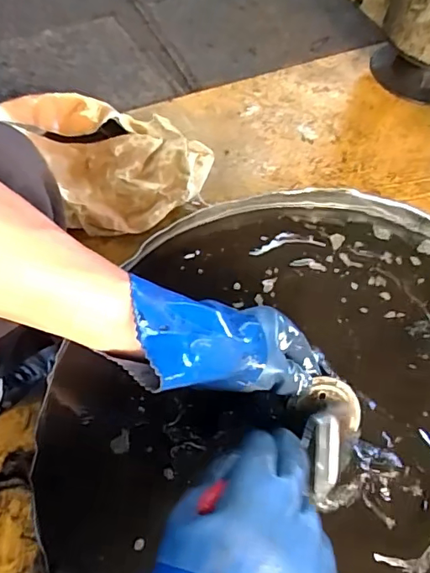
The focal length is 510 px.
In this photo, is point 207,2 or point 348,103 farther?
point 207,2

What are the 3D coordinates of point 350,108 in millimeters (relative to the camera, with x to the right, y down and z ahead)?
(340, -446, 1314)

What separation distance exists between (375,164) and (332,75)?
0.307m

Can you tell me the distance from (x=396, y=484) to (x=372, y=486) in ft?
0.078

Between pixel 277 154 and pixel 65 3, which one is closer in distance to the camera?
pixel 277 154

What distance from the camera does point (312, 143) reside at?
125.6cm

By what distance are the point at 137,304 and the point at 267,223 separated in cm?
27.0

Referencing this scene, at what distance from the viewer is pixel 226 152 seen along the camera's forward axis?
3.934 ft

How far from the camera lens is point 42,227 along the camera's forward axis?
1.204ft

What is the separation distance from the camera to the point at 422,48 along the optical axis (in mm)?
1250

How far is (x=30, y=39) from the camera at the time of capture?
1290 millimetres

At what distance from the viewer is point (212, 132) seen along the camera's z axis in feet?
4.079

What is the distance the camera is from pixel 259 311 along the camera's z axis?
1.446ft

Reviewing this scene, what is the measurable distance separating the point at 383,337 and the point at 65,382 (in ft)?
1.082

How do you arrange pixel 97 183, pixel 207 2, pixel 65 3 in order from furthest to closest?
1. pixel 207 2
2. pixel 65 3
3. pixel 97 183

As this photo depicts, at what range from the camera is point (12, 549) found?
28.15 inches

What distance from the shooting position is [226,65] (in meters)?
1.381

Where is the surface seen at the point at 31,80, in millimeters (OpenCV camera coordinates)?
(-446, -500, 1251)

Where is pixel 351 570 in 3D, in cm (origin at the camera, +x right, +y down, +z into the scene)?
(11.0, 23.1, 40.4)

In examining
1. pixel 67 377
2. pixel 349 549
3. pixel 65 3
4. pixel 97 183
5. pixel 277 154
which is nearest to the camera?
pixel 349 549

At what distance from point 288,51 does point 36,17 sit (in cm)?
66.3

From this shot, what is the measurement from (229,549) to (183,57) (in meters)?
1.336
